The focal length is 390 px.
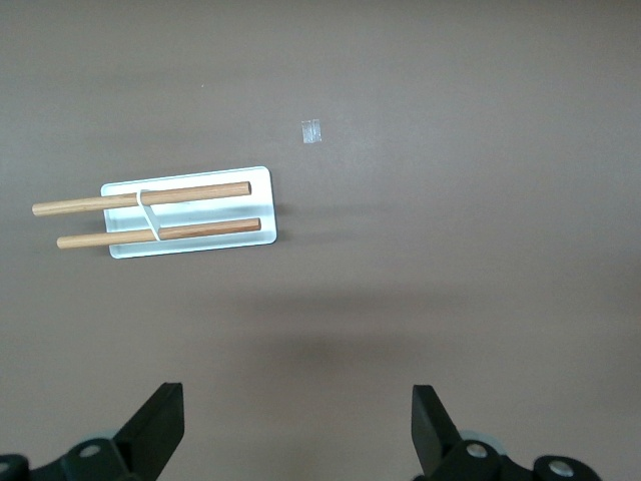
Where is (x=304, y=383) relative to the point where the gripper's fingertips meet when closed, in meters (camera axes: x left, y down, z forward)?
(0.017, 0.137, 0.394)

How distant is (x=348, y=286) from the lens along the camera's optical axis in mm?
543

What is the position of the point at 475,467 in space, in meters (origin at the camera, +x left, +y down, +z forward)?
(-0.038, 0.056, 0.097)

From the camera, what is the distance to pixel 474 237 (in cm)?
52.9

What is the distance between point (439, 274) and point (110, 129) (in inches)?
19.74

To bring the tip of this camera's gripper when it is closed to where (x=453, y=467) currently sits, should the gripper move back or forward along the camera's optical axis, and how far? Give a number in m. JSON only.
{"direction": "back", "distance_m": 0.066}

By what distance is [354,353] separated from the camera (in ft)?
1.806

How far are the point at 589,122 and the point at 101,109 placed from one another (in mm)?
665

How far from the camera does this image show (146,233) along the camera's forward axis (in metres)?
0.454

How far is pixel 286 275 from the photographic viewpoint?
546mm

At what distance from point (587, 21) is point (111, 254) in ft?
2.345

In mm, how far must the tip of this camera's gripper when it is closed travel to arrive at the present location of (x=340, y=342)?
395

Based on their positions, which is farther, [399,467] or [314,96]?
[399,467]

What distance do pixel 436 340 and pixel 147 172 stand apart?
468 mm

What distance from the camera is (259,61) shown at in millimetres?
524

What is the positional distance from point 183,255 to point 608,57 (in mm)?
627

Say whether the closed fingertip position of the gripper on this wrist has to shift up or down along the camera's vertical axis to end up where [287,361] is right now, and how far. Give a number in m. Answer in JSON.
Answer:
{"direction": "down", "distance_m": 0.105}

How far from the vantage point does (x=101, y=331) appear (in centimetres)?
56.7

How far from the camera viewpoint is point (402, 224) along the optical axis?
533mm

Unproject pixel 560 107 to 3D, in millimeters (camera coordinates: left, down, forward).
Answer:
(-314, -182, 510)

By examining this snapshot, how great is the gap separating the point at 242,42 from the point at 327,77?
124mm

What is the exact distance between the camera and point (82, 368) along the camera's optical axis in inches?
22.55

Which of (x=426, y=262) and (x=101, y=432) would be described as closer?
(x=426, y=262)

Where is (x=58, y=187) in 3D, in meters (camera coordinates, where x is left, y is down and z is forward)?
(0.380, -0.082, 0.552)

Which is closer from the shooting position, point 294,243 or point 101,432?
point 294,243
